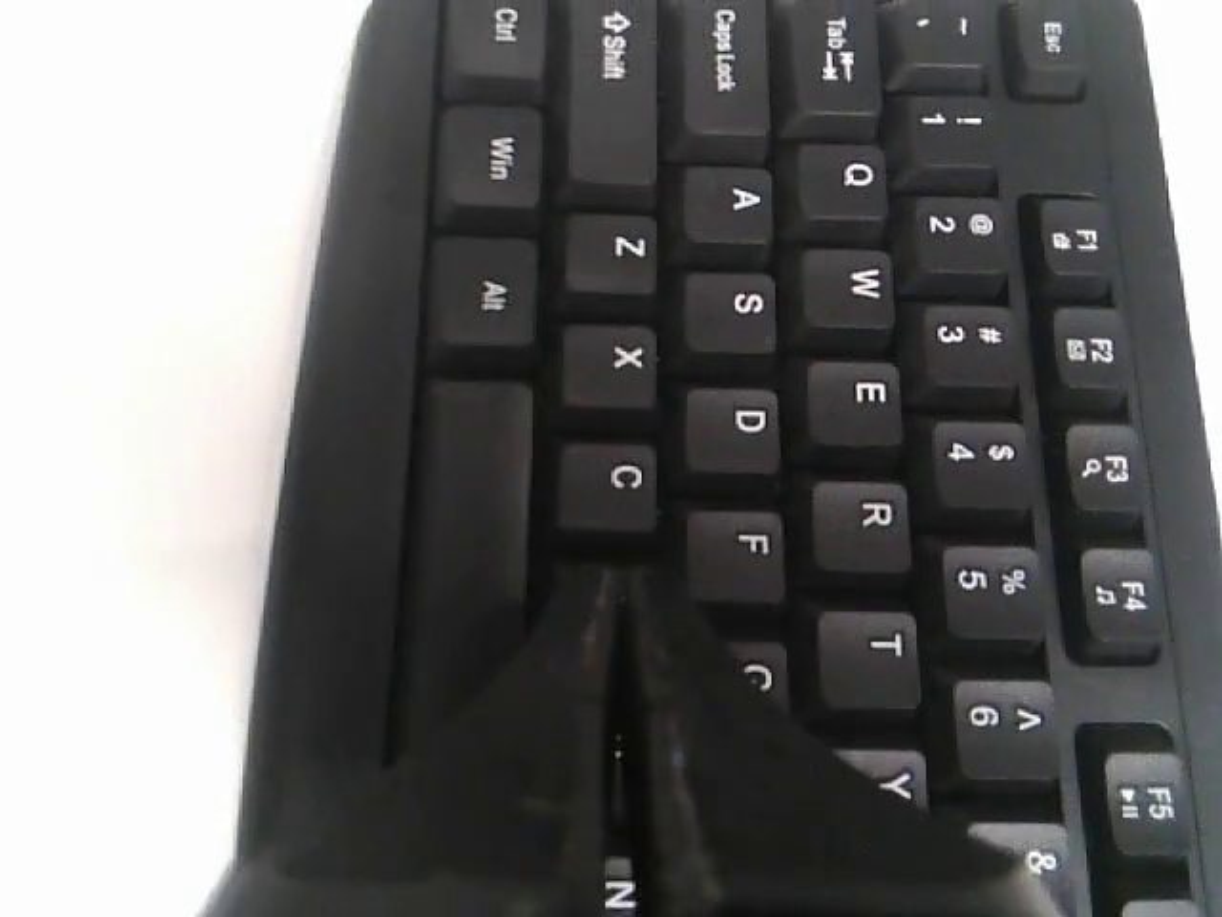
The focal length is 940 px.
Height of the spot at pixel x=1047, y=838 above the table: 16 mm
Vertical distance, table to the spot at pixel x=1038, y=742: 16 mm
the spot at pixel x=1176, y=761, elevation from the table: 17 mm
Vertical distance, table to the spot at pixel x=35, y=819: 0 mm
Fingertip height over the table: 28 mm
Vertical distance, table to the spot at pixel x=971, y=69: 16 mm
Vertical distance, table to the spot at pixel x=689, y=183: 15 mm
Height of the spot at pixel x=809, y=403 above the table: 15 mm
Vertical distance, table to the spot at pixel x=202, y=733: 0 mm
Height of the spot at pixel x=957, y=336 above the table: 16 mm
